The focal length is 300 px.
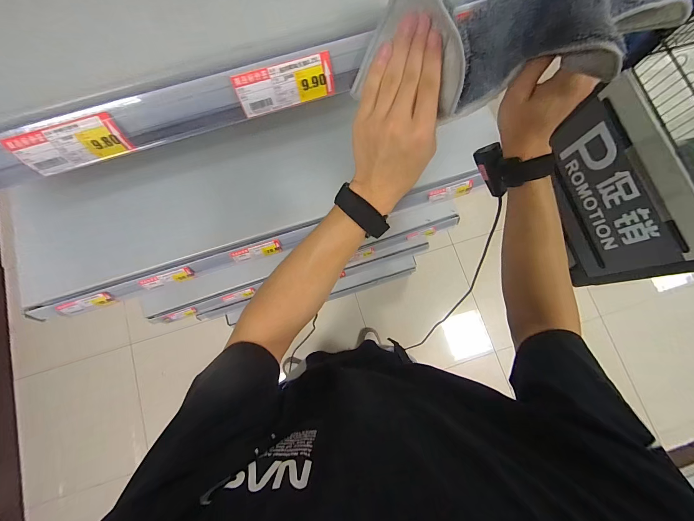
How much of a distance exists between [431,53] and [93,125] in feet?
1.000

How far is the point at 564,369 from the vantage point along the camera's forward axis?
320 mm

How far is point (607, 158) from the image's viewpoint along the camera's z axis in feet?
4.012

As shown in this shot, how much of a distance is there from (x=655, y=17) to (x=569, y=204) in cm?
142.9

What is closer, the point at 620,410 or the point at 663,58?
the point at 620,410

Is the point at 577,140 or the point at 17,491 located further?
the point at 17,491

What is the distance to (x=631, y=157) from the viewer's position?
1119 millimetres

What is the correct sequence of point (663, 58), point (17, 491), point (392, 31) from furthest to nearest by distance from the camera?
point (17, 491), point (663, 58), point (392, 31)

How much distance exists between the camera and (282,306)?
354 millimetres

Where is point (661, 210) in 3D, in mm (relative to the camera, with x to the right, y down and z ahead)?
(1127, -179, 1060)

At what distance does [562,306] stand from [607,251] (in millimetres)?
1315

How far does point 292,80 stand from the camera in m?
0.274

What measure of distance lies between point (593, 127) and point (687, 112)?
1.017 feet

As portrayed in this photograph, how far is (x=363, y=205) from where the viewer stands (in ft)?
1.098

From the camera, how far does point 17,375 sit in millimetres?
1612

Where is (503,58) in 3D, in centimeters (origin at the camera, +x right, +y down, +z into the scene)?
(15.2, -19.6, 28.8)

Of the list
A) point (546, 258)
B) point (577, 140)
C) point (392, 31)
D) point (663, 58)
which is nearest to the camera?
point (392, 31)

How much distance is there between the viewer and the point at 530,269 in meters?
0.378

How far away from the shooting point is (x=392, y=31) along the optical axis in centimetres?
26.1

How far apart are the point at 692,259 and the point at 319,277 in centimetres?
139.5

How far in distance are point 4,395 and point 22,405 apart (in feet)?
0.342

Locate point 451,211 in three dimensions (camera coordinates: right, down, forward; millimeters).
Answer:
(304, -143, 863)

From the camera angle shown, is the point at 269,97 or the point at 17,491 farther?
the point at 17,491
